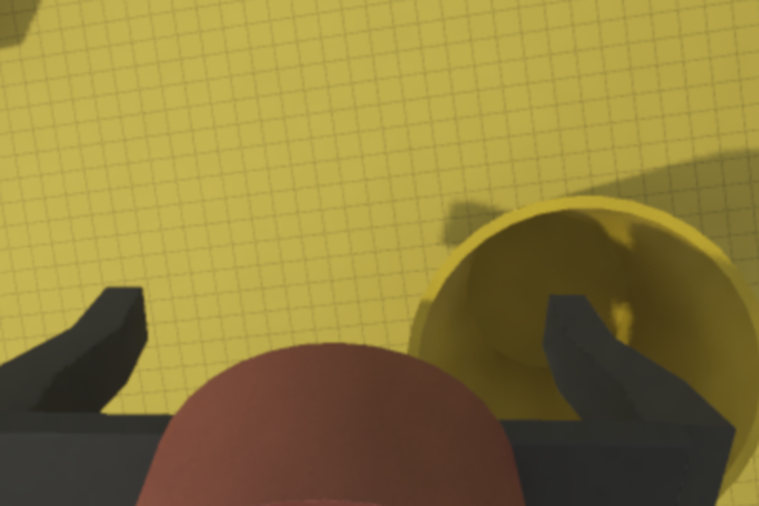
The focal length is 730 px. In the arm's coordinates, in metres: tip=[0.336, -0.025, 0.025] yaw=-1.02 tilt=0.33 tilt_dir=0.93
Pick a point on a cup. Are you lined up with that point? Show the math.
Cup: pixel (630, 290)
Going straight down, the gripper lands at: (388, 240)
Gap right in the image ≈ 0.089 m
Gap up in the image ≈ -0.012 m
Image right, in the arm's axes = (cos(yaw), sin(yaw)) = (cos(-1.02), sin(-1.02)) = (0.523, -0.852)
Image up, in the arm's axes = (-sin(yaw), cos(yaw)) = (0.852, 0.523)
Move = gap right · image right + gap up · image up = 0.089 · (0.523, -0.852) + (-0.012) · (0.852, 0.523) = (0.036, -0.082) m
Goal = tip + move = (0.336, -0.025) + (0.036, -0.082) = (0.372, -0.107) m
Length of the move = √(0.036² + (-0.082)²) = 0.090 m
Lined up (within 0.02 m)? 0.090 ≥ 0.02, so no
